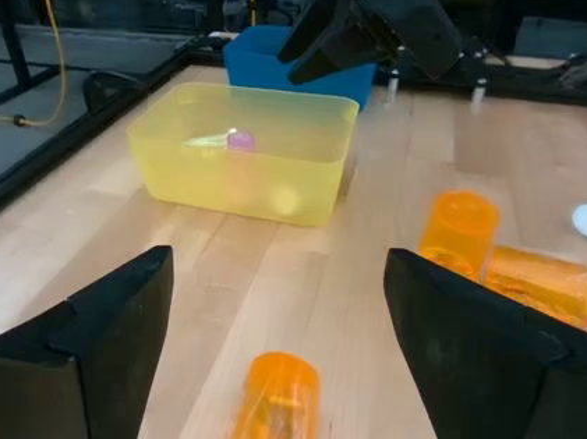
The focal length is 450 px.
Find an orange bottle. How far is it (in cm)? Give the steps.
Pixel: (272, 392)
Opposite edges: (243, 395), (318, 395)
Span in the image = 318 - 243 = 75 px
Actual span ≈ 4.0 cm
Depth = focal length × actual span / span in the image = 450 × 4.0 / 75 = 24.0 cm
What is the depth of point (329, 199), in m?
0.373
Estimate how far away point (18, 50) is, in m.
2.965
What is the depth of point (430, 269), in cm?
9.0
